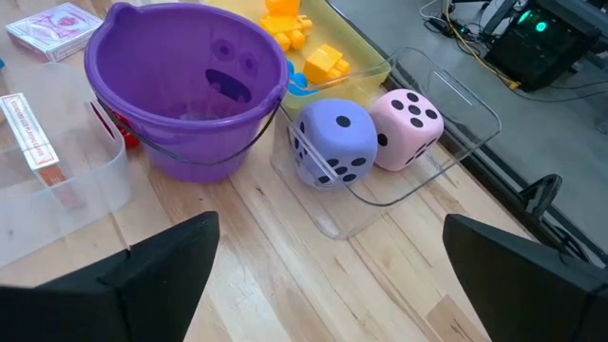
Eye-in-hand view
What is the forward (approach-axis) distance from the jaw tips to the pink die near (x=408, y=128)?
26.7 cm in the pointing direction.
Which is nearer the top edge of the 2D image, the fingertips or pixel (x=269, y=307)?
The fingertips are closer to the top edge than pixel (x=269, y=307).
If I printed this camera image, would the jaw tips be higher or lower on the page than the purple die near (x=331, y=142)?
In the camera image, the jaw tips appear lower than the purple die near (x=331, y=142).
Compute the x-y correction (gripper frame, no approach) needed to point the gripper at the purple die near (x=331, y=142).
It's 1.7 cm to the right and 2.9 cm down in the gripper's frame.
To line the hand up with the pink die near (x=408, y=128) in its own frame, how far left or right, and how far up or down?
The alignment correction needed for the pink die near (x=408, y=128) in the end effector's frame is 11.4 cm to the right and 2.5 cm down.
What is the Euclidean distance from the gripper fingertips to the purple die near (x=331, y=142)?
That's about 21.9 cm.
